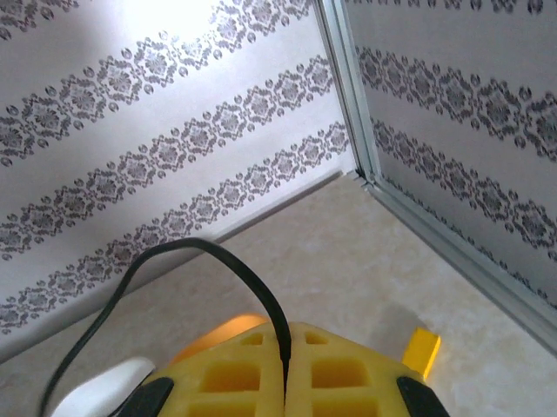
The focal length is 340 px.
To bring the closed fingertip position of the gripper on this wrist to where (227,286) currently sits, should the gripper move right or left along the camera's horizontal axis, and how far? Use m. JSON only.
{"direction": "left", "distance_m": 0.090}

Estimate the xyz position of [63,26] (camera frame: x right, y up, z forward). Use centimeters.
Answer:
(-28.6, 24.6, 44.9)

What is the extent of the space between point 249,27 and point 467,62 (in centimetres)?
32.1

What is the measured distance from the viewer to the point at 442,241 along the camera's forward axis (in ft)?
1.806

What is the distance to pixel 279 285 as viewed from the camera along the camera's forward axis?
1.828 feet

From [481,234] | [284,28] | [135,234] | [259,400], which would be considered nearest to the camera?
[259,400]

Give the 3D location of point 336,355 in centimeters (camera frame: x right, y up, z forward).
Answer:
(1.2, -3.0, 7.2)

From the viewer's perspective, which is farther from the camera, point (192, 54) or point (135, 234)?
point (135, 234)

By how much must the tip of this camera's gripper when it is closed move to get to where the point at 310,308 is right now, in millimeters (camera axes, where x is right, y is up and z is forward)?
(46, -107, 412)

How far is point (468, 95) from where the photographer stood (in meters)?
0.384

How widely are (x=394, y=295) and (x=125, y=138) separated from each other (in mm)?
477

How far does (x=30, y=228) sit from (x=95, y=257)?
0.380 feet

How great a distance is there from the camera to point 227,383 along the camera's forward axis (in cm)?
7.3

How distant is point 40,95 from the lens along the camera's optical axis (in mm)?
480

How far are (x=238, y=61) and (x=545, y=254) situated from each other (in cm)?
50.1

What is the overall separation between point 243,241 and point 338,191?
0.688 ft

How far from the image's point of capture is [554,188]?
34.2 centimetres

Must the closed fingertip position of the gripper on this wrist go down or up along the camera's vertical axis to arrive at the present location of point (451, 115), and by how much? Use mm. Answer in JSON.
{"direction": "up", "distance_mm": 158}

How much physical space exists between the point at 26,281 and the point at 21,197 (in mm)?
174

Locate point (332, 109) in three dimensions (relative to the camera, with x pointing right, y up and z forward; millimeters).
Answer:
(102, 196, 647)

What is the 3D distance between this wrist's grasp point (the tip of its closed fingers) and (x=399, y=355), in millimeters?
380

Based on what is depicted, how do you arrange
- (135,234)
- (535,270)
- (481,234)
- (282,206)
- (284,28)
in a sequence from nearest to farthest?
(535,270) → (481,234) → (284,28) → (135,234) → (282,206)

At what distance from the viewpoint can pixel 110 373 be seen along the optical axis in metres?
0.479

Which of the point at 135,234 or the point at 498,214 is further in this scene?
the point at 135,234

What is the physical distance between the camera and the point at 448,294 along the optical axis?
0.447 metres

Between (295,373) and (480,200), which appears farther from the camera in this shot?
(480,200)

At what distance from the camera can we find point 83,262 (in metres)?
0.634
